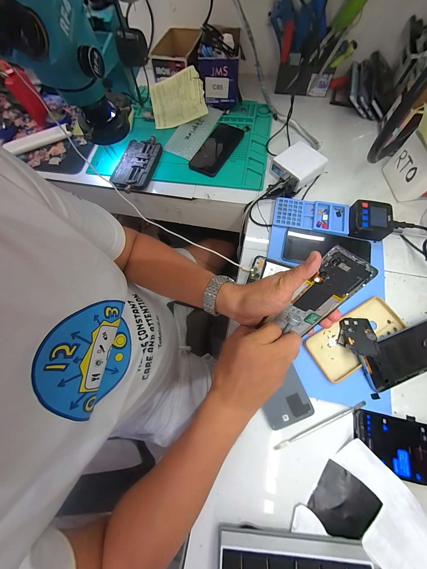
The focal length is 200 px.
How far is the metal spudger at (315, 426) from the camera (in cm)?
32.1
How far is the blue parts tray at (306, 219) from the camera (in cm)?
43.3
